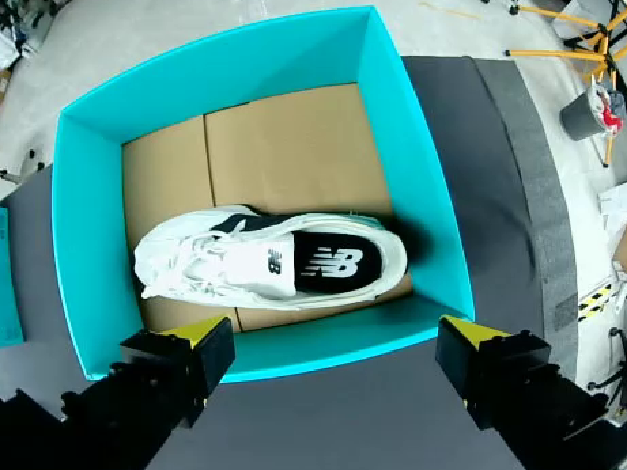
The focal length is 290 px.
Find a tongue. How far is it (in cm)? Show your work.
Location: (259, 268)
Opposite edges: (257, 242), (260, 294)
Apparent span = √((260 − 257)² + (294 − 242)²) = 52 px
Physical span ≈ 4.4 cm
Distance from the camera = focal length × physical span / apparent span = 290 × 4.4 / 52 = 24.5 cm
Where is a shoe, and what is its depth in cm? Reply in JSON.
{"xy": [231, 256], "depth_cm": 23.2}
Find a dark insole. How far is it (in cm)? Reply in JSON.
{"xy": [335, 262], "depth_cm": 27.9}
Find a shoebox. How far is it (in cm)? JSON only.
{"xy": [290, 113], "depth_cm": 34.2}
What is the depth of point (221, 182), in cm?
32.9
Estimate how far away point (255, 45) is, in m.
0.238
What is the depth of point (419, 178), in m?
0.236
